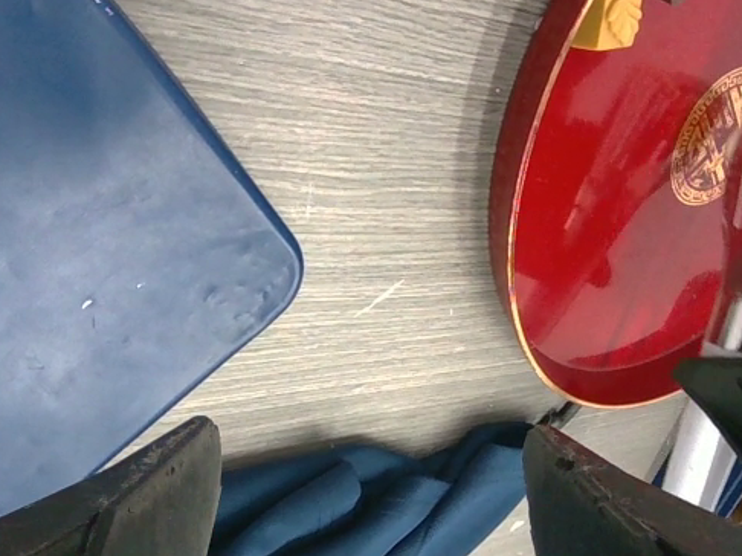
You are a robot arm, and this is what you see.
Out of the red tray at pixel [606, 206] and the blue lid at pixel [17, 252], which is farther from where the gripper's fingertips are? The red tray
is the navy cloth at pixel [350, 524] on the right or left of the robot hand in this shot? Left
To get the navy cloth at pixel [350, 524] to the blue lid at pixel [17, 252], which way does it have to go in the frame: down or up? Up
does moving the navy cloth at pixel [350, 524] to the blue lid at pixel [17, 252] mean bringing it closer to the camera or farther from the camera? Closer
